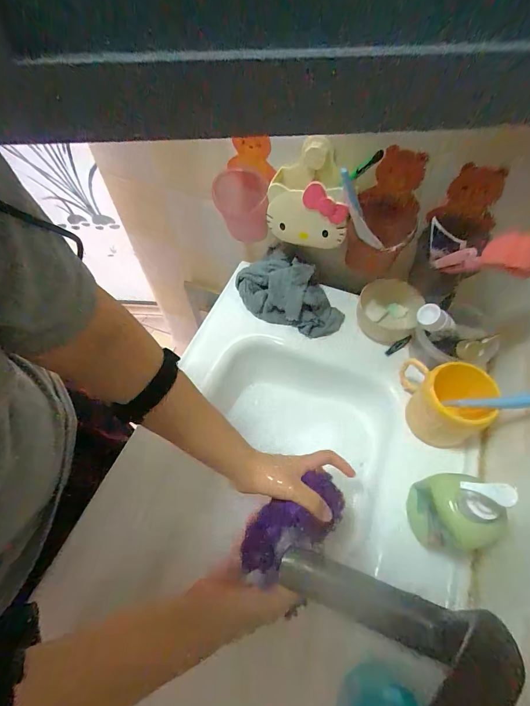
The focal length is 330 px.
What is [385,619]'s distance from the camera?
0.945ft

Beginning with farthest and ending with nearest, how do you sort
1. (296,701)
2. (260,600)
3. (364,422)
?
1. (364,422)
2. (296,701)
3. (260,600)

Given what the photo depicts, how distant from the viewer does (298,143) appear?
1.514 ft

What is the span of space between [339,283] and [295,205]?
17.9cm

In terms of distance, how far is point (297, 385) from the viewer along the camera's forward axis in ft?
1.911

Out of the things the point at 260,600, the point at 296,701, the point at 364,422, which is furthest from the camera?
the point at 364,422

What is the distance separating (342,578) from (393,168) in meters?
0.486

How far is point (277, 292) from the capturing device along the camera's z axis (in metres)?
0.571

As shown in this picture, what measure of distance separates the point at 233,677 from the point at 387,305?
58.6 centimetres

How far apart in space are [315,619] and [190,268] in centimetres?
73.5

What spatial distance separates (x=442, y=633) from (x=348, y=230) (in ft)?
1.535

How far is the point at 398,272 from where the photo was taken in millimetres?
532

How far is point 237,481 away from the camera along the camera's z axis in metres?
0.387

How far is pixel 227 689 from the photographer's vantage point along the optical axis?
0.396m

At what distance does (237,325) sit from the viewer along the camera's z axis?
0.601 metres

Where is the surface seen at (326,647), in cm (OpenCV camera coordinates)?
(7.8, 36.9, 41.1)

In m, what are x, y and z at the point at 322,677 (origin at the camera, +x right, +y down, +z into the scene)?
(0.068, 0.386, 0.390)

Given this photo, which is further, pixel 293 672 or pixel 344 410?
pixel 344 410

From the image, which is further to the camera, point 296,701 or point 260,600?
point 296,701

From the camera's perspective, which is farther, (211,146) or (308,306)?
(308,306)

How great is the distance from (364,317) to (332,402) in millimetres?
152

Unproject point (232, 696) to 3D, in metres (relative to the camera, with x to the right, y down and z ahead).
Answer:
(-0.038, 0.410, 0.391)

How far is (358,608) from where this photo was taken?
11.87 inches
